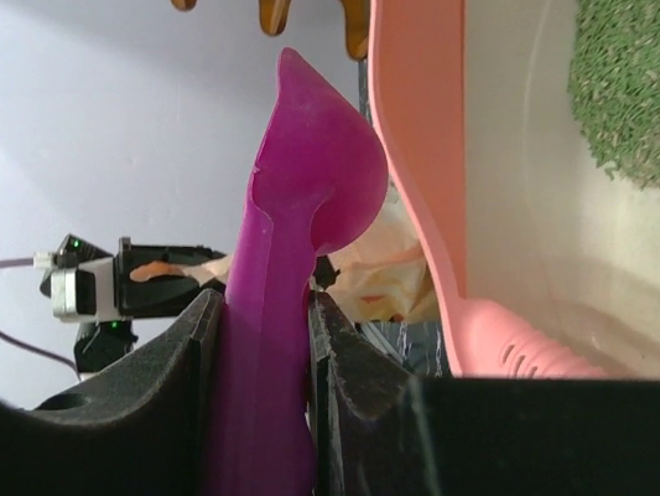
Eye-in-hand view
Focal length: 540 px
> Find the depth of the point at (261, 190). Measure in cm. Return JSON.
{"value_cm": 15.9}
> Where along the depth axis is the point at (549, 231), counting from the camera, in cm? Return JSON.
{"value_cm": 36.1}
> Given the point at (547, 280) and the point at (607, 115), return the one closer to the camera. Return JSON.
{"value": "point at (607, 115)"}
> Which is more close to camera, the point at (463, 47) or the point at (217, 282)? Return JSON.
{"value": "point at (463, 47)"}
